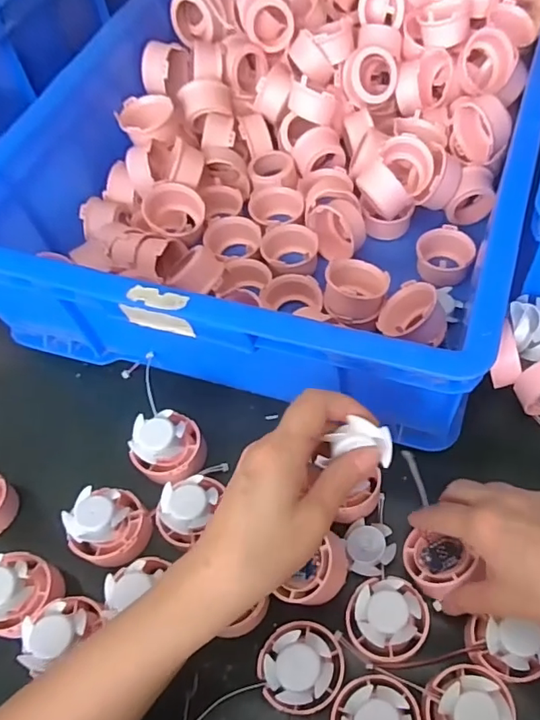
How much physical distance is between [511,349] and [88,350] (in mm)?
357

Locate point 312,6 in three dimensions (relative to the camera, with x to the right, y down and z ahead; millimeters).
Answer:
(53, -357, 613)

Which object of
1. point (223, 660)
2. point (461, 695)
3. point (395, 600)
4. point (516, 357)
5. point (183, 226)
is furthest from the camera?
point (183, 226)

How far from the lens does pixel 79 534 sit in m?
0.363

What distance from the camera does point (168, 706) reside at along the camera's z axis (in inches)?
12.56

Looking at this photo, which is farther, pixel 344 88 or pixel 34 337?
pixel 344 88

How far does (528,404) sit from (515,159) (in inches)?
7.32

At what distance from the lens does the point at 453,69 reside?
1.838 feet

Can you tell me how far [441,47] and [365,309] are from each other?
0.310m

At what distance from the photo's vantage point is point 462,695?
0.259m

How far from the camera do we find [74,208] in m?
0.540

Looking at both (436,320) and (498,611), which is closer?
(498,611)

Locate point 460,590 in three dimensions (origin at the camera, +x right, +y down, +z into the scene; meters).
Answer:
(0.120, 0.147, 0.293)

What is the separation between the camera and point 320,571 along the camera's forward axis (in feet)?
1.055

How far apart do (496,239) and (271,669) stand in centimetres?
31.9

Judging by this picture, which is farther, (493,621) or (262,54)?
(262,54)

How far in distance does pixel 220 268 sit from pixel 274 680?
345 mm

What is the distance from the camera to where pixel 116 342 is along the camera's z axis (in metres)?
0.473

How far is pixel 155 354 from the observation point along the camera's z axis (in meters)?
0.463

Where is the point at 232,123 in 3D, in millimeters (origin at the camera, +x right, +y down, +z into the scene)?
(-30, -224, 572)

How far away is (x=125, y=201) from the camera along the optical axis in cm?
55.4

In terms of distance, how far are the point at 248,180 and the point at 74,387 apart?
0.266 meters

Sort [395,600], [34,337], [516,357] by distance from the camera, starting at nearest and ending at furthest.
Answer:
[395,600] → [516,357] → [34,337]
